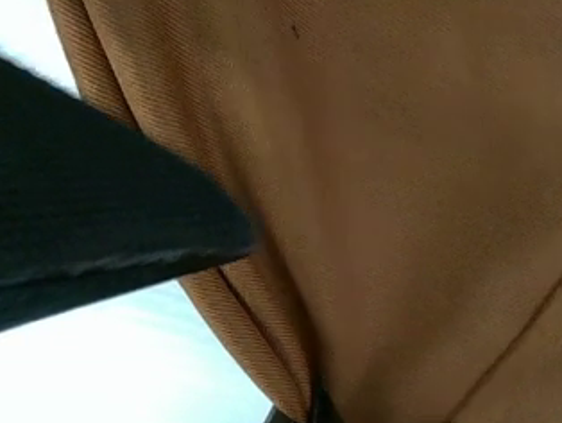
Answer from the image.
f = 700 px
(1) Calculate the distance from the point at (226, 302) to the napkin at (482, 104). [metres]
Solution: approx. 0.059 m
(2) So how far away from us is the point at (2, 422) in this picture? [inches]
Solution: approx. 6.7 in
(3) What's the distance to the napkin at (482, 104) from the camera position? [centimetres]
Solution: approx. 11.9 cm
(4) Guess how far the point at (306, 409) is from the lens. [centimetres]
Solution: approx. 10.5 cm
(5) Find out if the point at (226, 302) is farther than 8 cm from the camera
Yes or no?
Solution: yes
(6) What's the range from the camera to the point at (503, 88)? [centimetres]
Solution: approx. 11.7 cm
